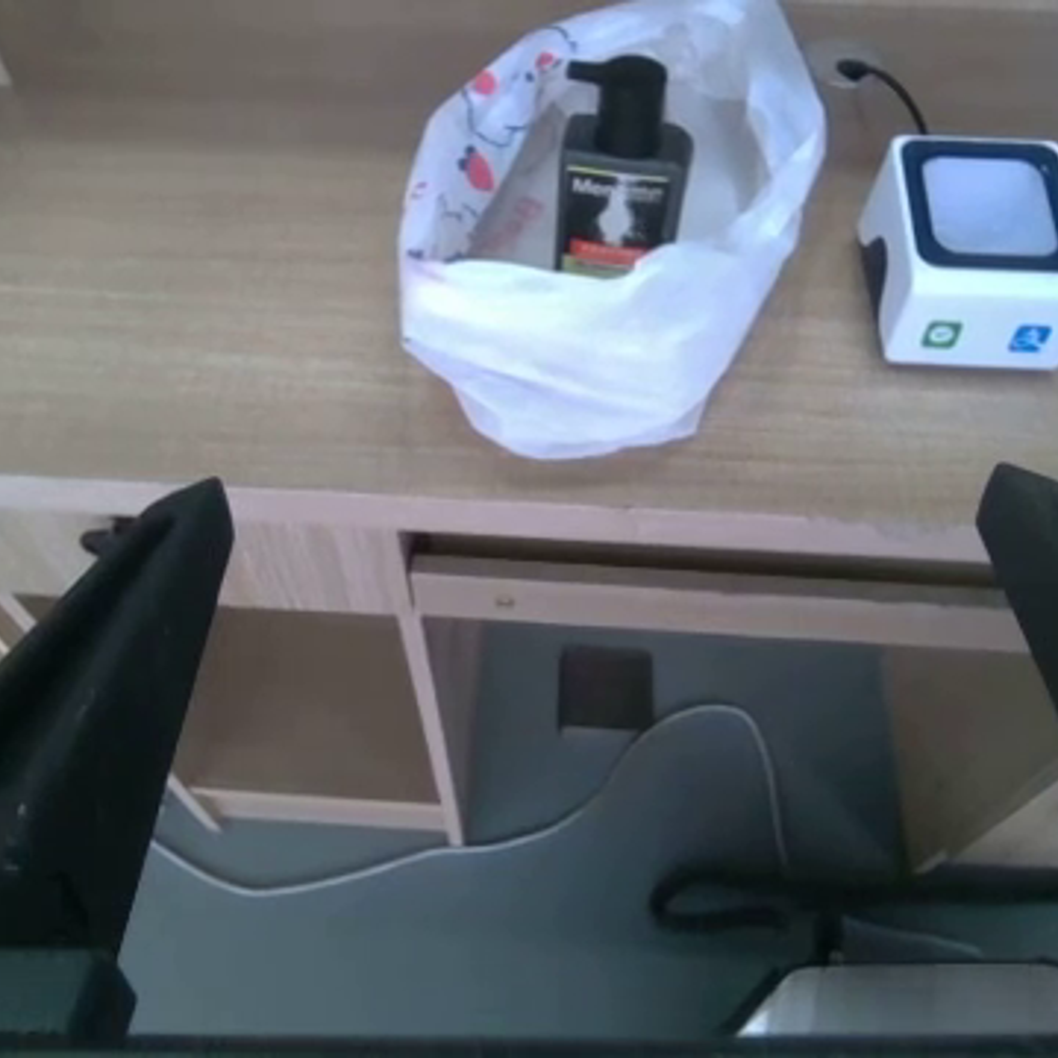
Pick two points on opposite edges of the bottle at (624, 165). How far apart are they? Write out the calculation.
Physical size: about 5.7 cm
Edge pixels: (563, 163), (686, 169)
Apparent size = sqrt((686 - 563)^2 + (169 - 163)^2) = 123 px
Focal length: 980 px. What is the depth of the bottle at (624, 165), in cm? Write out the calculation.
Distance = focal length * physical size / apparent size = 980 * 5.7 / 123 = 45.4 cm
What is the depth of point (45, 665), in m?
0.096
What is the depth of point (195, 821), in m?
1.093
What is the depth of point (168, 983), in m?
0.997
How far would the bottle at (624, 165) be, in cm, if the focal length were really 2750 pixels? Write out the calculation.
Distance = focal length * physical size / apparent size = 2750 * 5.7 / 123 = 127.4 cm
